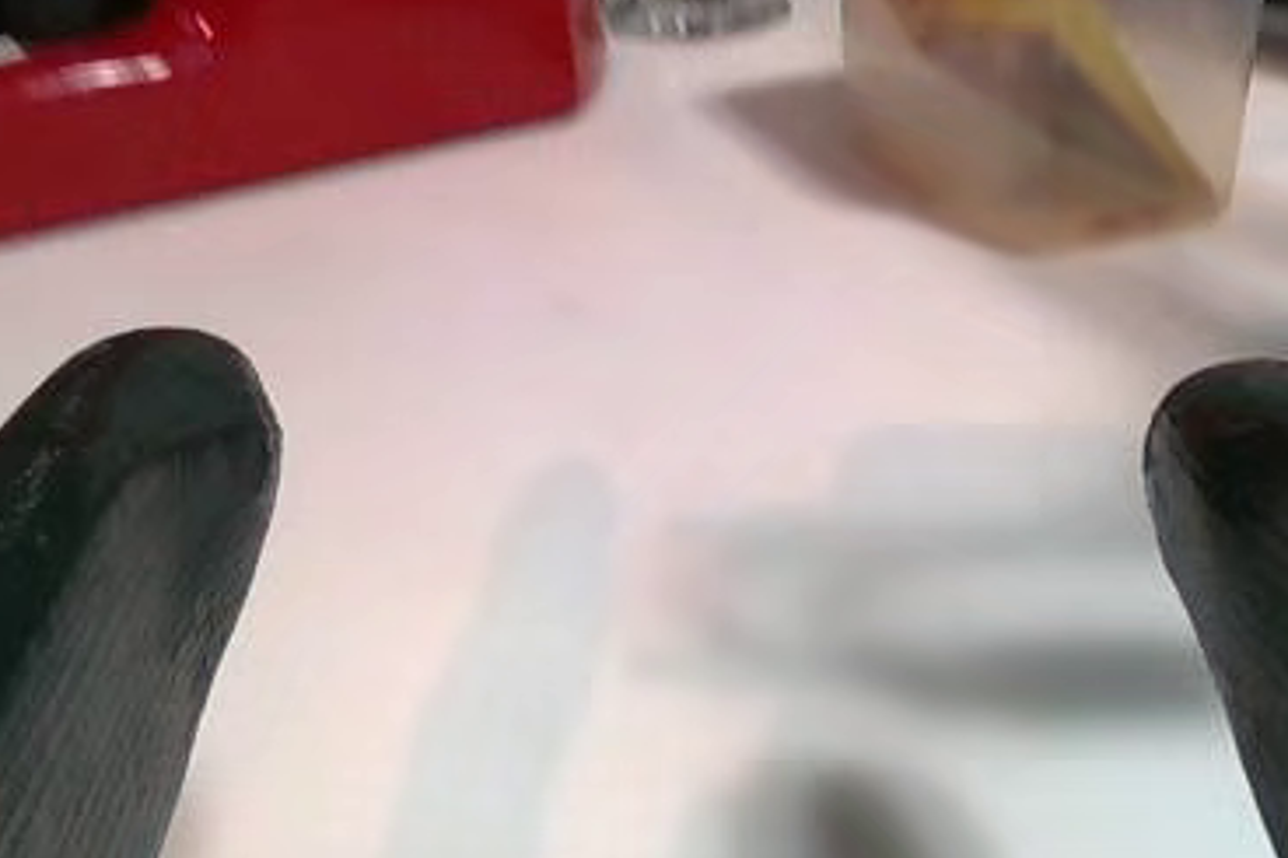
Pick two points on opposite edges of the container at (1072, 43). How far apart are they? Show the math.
Physical size: about 8.7 cm
Edges: (845, 43), (1254, 43)
Size in pixels = 1254 - 845 = 409 px
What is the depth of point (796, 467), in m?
0.218
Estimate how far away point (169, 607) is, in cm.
8.3
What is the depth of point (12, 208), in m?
0.326
